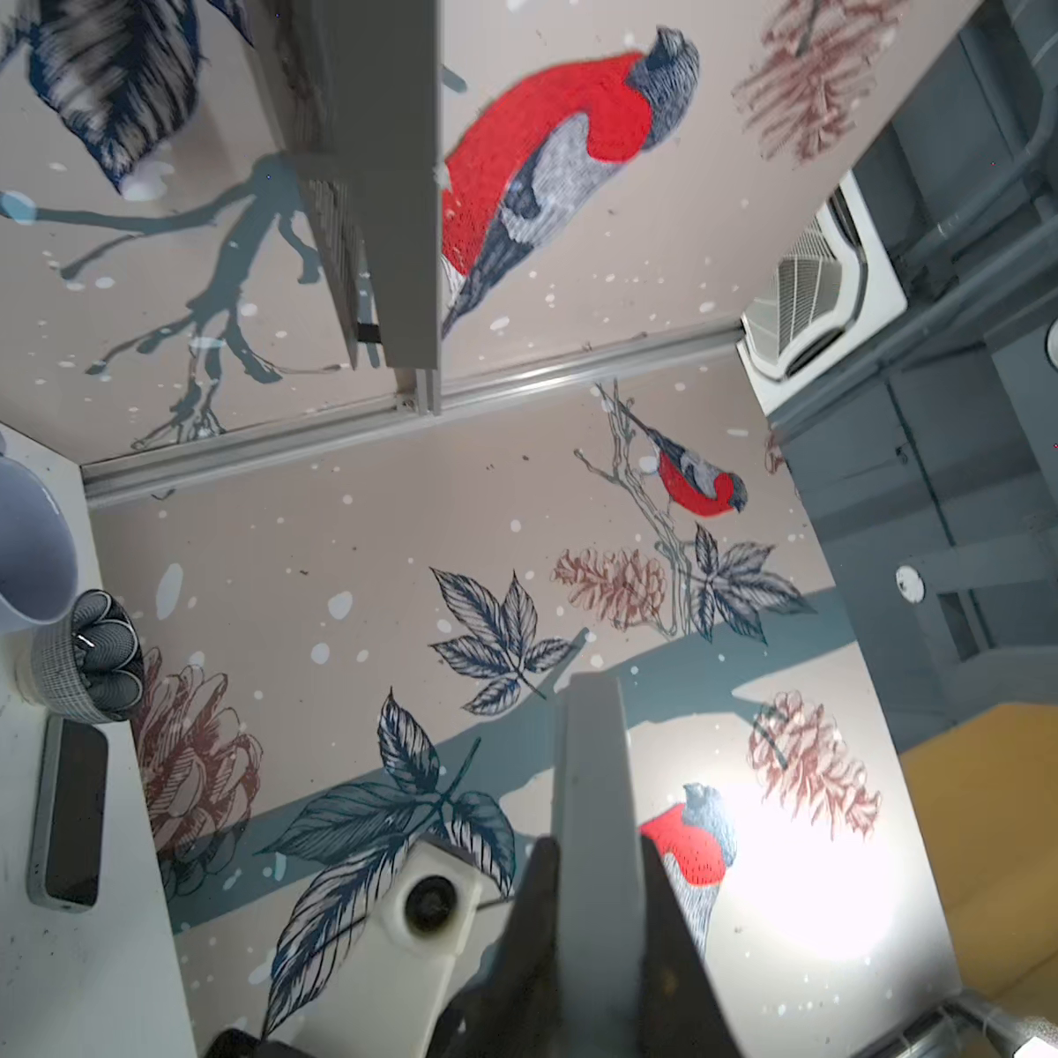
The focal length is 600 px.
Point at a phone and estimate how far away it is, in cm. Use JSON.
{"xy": [78, 747], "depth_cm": 53.7}
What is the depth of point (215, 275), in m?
0.525
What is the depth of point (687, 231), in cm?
72.2
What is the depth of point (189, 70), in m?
0.363
